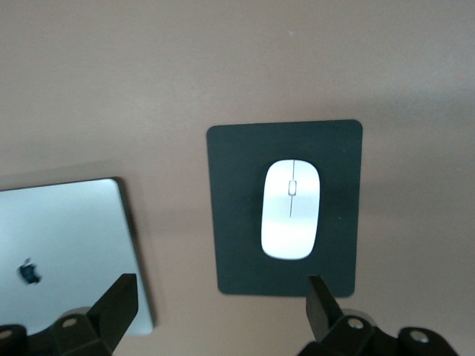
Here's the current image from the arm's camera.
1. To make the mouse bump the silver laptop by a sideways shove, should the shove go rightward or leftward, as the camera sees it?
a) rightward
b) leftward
b
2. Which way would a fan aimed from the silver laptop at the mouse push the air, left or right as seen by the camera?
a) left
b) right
b
